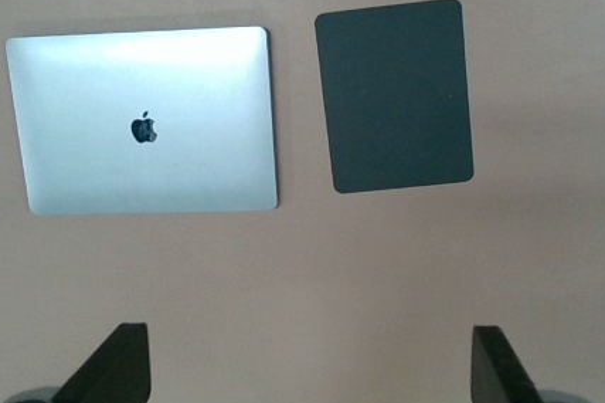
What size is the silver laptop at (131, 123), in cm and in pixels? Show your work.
True size ~ 30.4 cm
Opposite edges: (19, 129), (271, 117)
Size in pixels = sqrt((271 - 19)**2 + (129 - 117)**2) = 252 px
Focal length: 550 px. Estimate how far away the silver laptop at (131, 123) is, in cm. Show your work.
Depth = focal length * true size / size in pixels = 550 * 30.4 / 252 = 66.3 cm
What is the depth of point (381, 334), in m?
0.68
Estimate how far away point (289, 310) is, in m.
0.68
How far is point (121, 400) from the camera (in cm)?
13.3
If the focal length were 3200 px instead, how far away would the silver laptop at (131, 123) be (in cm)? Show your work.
Depth = focal length * true size / size in pixels = 3200 * 30.4 / 252 = 386.0 cm
